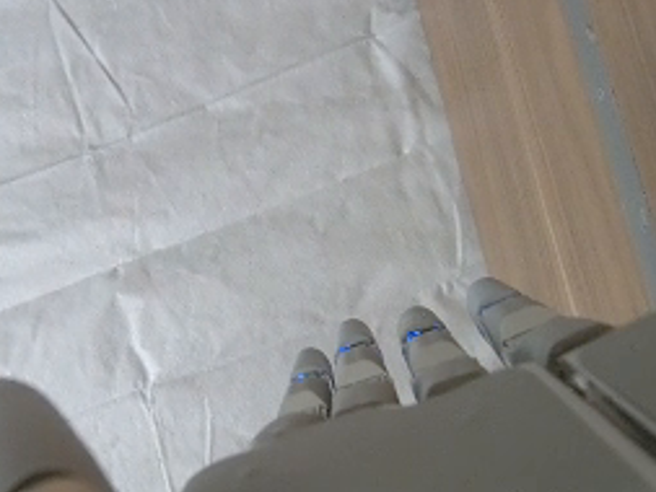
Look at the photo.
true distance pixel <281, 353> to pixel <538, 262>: 8.6 inches
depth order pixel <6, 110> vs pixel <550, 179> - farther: pixel <6, 110>
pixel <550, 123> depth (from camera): 13.1 inches
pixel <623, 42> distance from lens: 9.8 inches
